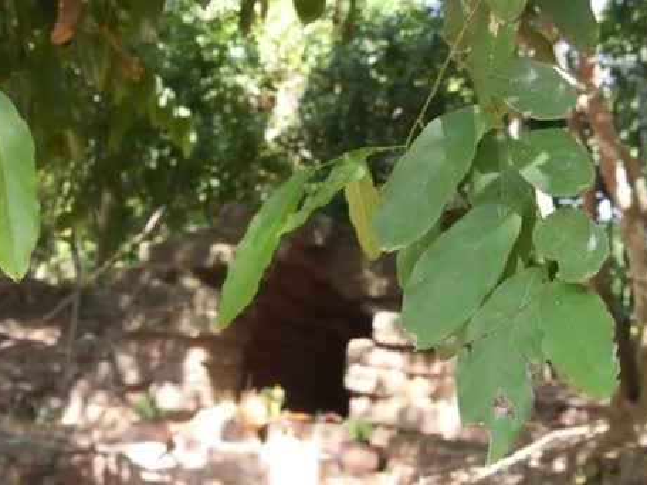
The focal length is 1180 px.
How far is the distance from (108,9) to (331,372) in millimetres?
7298

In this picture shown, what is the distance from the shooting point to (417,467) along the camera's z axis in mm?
6650

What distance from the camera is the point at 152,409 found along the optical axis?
24.7ft

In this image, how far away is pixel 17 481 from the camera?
19.3 ft

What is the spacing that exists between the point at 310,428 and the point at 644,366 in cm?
238

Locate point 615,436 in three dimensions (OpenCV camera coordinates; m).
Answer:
(1.38, 0.92, 5.62)

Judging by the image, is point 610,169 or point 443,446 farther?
point 443,446

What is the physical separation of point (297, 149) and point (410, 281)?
875 centimetres

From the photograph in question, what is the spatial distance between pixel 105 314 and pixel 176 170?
166 cm

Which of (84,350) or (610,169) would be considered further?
(84,350)

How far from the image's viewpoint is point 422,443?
676 centimetres

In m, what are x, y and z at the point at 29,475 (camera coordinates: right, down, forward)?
(-1.49, 1.18, 5.95)

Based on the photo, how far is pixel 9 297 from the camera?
891cm

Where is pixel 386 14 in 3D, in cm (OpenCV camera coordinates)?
(49, -176, 915)

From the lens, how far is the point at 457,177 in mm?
992

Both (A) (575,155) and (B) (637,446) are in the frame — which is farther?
(B) (637,446)

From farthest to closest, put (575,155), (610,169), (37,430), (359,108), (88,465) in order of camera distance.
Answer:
(359,108) → (37,430) → (88,465) → (610,169) → (575,155)

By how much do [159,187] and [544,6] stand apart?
8.66m

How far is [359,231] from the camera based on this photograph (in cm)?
131

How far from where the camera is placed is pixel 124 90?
276 centimetres

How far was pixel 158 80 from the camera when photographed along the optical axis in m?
3.05

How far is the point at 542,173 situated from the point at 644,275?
4.42 metres

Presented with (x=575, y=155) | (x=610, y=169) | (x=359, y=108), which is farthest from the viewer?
(x=359, y=108)
